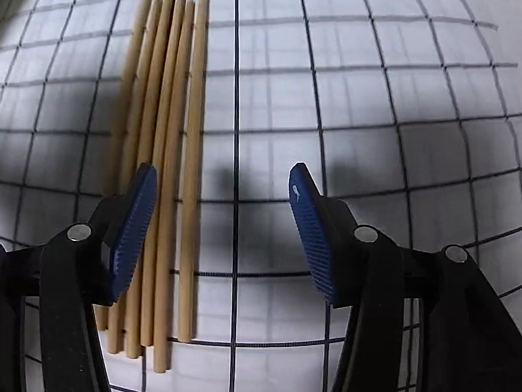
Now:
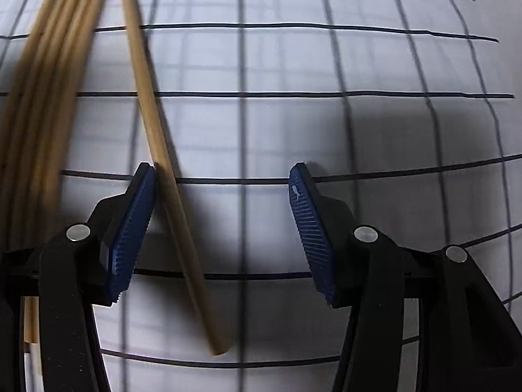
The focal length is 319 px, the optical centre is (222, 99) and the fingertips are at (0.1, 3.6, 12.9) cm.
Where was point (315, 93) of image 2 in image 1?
[371, 125]
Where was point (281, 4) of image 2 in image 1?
[342, 49]
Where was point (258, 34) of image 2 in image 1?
[325, 77]
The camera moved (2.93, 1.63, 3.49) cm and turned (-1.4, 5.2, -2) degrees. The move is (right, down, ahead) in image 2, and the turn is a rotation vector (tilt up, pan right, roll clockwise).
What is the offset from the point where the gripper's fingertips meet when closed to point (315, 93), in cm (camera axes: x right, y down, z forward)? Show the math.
Match in image 1: (371, 125)
Lens distortion: too large to triangulate
Estimated depth ≈ 14.1 cm
Right of the camera = (x − centre x) × depth ÷ focal length = (315 − 222) × 14.1 ÷ 319 = 4.1 cm
Down from the camera = (y − centre y) × depth ÷ focal length = (93 − 99) × 14.1 ÷ 319 = -0.3 cm
From the fingertips = (right, down, depth) − fingertips = (4.1, -0.3, 14.1) − (0.1, 3.6, 12.9) = (4.0, -3.9, 1.2) cm
Between the fingers? no
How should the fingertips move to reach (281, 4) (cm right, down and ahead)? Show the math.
Match in image 1: (342, 49)
Lens distortion: small
Without the rotation = (342, 49) rotated by (1.4, -5.2, 2) degrees = (312, 46)
Parallax in y = 46 − 4 = 42 px
Pixels from centre = 46 − 99 = -53 px
Depth = (focal length × move down − pixels from centre × move ahead) ÷ parallax = (319 × 1.63 − (-53) × 3.49) ÷ 42 = (519.97 − (-184.97)) ÷ 42 = 704.94 ÷ 42 = 16.8 cm
Right of the camera ≈ 3.3 cm
Down from the camera ≈ -5.2 cm
From the fingertips = (right, down, depth) − fingertips = (3.3, -5.2, 16.8) − (0.1, 3.6, 12.9) = (3.2, -8.8, 3.9) cm
Between the fingers? no
